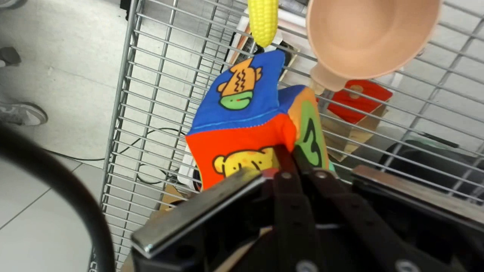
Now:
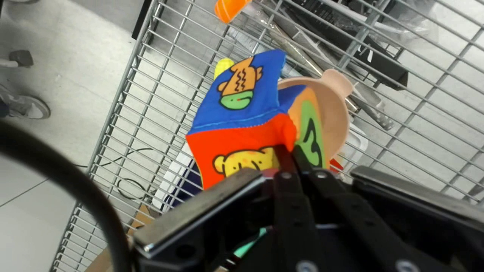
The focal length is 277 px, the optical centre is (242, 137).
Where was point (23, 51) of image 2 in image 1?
[7, 49]
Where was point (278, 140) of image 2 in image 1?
moved
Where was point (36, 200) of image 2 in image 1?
[56, 201]
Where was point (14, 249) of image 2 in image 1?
[46, 251]
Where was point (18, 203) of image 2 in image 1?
[39, 206]
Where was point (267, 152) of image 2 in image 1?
moved
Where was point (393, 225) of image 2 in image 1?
on the gripper
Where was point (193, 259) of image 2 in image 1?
on the gripper
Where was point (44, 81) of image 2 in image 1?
[36, 77]
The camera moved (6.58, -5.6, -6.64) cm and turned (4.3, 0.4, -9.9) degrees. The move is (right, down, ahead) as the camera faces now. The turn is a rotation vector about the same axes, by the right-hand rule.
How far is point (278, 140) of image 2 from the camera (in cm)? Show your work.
Match in image 1: it moved, so can't triangulate
Depth by eye ~ 16.6 cm
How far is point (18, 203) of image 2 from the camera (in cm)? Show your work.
Match in image 1: (39, 206)
Lens distortion: small
Corrected for the turn = (39, 206) rotated by (-4.3, -0.4, 9.9) degrees = (22, 192)
Disparity in y = 192 - 203 = -11 px
Pixels from centre = 192 - 137 = 55 px
Depth = (focal length * move down - pixels from centre * move ahead) / disparity = (277 * (-5.6) - 55 * (-6.64)) / (-11) = (-1551.2 - (-365.2)) / (-11) = -1186 / (-11) = 107.8 cm
